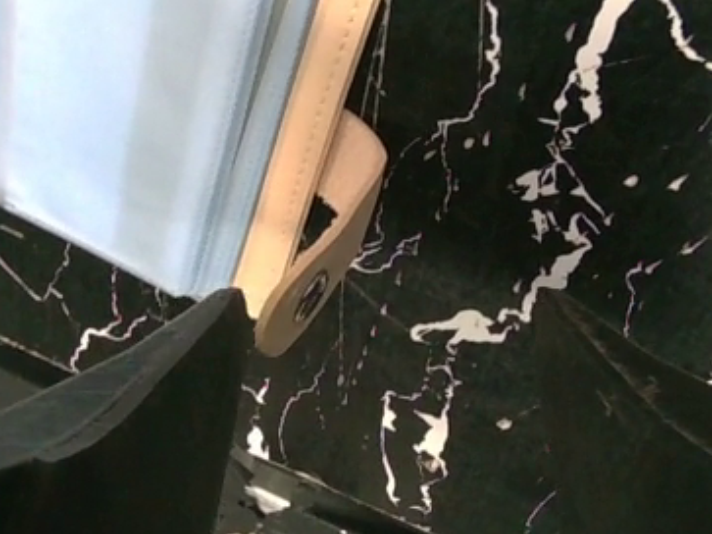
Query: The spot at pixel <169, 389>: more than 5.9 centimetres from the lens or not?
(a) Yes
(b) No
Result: a
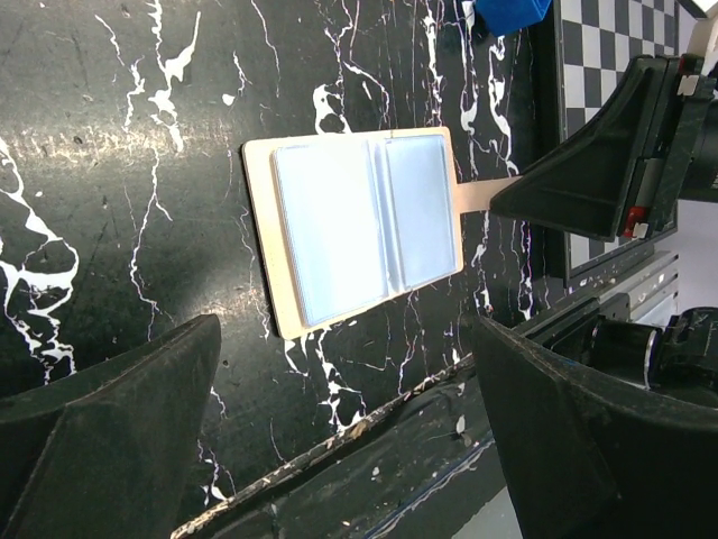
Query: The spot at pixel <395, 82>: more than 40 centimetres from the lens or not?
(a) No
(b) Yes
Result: a
